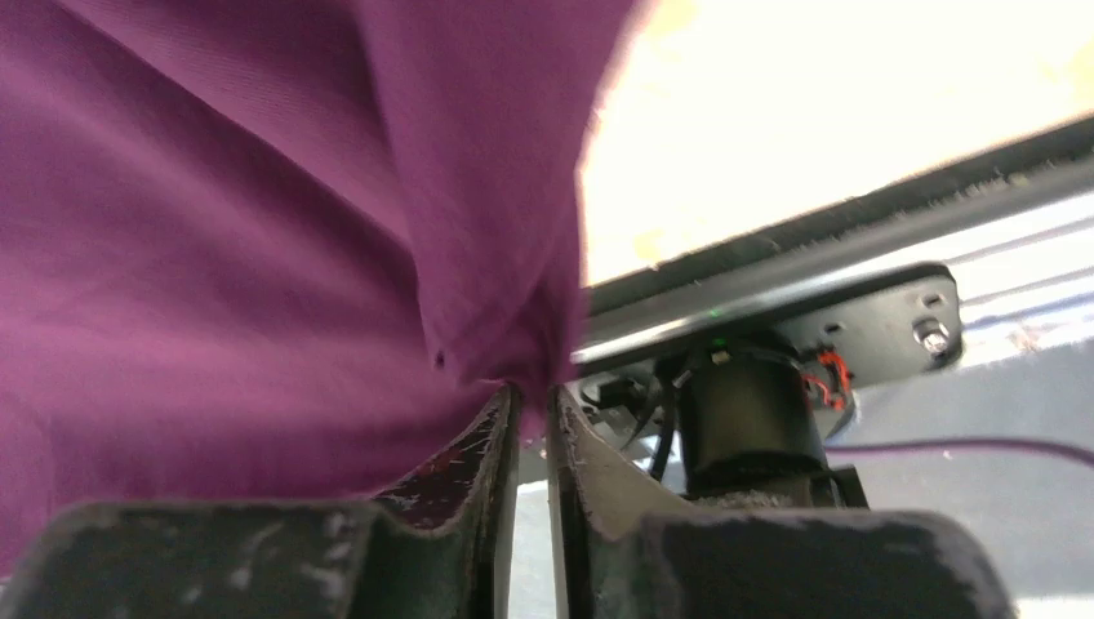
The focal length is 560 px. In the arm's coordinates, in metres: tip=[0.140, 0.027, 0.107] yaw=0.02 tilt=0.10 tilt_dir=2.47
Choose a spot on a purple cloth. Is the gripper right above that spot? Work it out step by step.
Purple cloth: pixel (290, 241)
Spot straight below the gripper: (545, 280)
Gap right in the picture ≈ -0.093 m
Gap up in the picture ≈ -0.006 m, after correcting for the viewing angle (in raw pixels, the point is above the landing spot)
Picture right, in the arm's axes = (cos(yaw), sin(yaw)) = (cos(0.02), sin(0.02)) = (1.000, 0.020)
Picture up, in the arm's axes = (-sin(yaw), cos(yaw)) = (-0.020, 1.000)
Move = gap right * picture right + gap up * picture up = -0.093 * (1.000, 0.020) + (-0.006) * (-0.020, 1.000) = (-0.093, -0.008) m
Target = tip + move = (0.140, 0.027) + (-0.093, -0.008) = (0.047, 0.019) m
Length of the move = sqrt((-0.093)^2 + (-0.008)^2) = 0.093 m
Lined up (within 0.02 m)? 0.093 >= 0.02, so no
